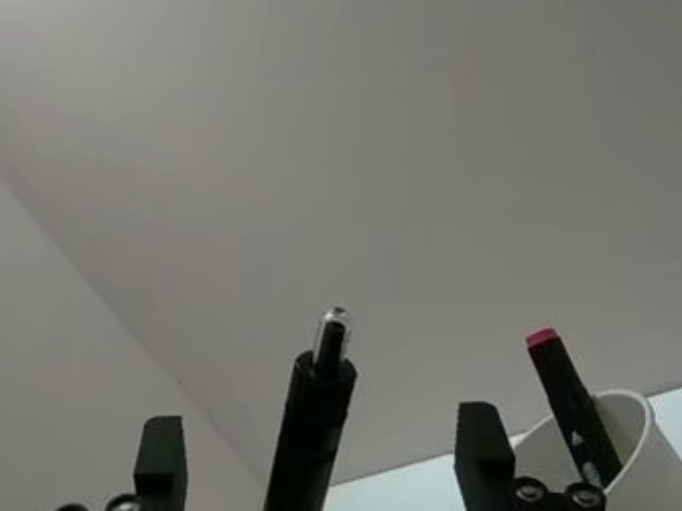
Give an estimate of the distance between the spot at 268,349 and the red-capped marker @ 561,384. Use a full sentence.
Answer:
The distance separating the spot at 268,349 and the red-capped marker @ 561,384 is roughly 49.5cm.
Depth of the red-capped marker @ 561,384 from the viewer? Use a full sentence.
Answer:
The range from the camera to the red-capped marker @ 561,384 is 35.1cm.
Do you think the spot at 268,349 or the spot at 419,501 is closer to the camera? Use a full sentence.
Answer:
Comparing the spot at 268,349 and the spot at 419,501, the smaller distance from the camera belongs to the spot at 419,501.
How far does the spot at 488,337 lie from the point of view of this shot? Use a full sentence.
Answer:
The spot at 488,337 has a depth from the camera of 63.4cm.
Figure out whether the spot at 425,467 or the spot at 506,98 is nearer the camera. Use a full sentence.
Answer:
Comparing the spot at 506,98 and the spot at 425,467, the smaller distance from the camera belongs to the spot at 506,98.
